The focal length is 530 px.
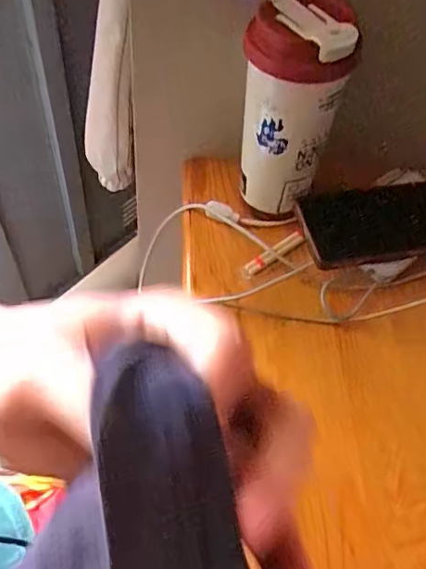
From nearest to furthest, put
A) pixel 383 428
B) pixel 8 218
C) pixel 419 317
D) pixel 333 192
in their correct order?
pixel 383 428 → pixel 419 317 → pixel 333 192 → pixel 8 218

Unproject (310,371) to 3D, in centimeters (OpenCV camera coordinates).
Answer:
(8.0, 7.1, 44.0)

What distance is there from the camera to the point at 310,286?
471 millimetres

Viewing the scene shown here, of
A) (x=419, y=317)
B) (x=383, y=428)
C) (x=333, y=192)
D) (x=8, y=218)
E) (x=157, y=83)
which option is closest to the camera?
(x=383, y=428)

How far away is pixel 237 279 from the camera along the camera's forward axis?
1.608ft

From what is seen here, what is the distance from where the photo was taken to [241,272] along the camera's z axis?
0.493 metres

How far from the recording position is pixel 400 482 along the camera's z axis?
0.398 meters

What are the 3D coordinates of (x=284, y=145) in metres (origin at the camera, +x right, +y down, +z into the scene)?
(0.061, -0.118, 0.450)

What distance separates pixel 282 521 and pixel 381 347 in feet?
1.130

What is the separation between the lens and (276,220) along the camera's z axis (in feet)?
1.734

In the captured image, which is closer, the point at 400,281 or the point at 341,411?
the point at 341,411

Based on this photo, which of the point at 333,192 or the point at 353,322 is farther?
the point at 333,192

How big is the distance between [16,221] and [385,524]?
29.19 inches

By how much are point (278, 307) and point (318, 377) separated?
0.231ft

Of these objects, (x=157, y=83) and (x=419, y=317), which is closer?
(x=419, y=317)

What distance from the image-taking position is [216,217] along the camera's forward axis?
20.77 inches

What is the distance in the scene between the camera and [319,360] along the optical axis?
0.446 m

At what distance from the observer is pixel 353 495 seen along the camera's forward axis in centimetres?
38.6

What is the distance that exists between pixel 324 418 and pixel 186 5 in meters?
0.369

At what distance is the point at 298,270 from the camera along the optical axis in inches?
18.88

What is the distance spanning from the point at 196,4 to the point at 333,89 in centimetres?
15.4

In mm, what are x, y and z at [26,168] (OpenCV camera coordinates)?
(-271, -169, 769)

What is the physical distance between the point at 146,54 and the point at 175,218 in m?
0.171
